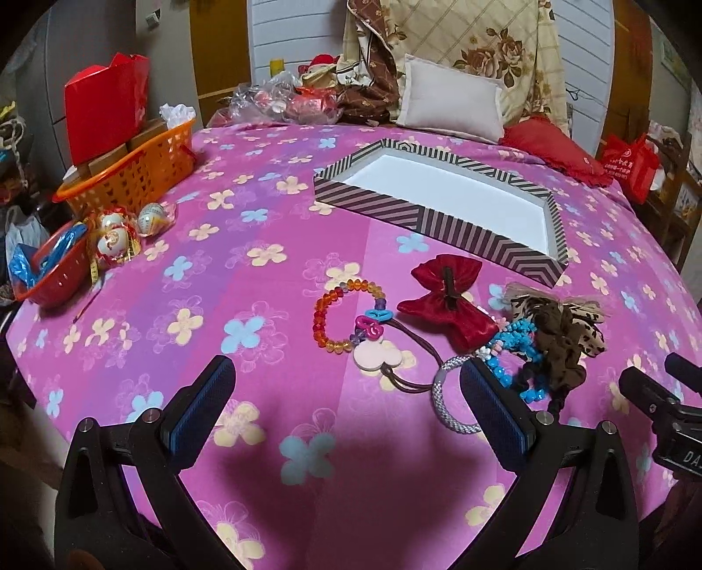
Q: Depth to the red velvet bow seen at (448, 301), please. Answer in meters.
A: 0.207
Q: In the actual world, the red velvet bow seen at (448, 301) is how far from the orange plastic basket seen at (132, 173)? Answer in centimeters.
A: 48.9
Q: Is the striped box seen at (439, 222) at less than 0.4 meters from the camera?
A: Yes
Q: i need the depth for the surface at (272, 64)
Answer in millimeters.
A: 859
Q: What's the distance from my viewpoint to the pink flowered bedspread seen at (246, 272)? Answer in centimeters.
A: 26.3
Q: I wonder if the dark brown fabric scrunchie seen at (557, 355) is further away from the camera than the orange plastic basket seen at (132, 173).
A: No
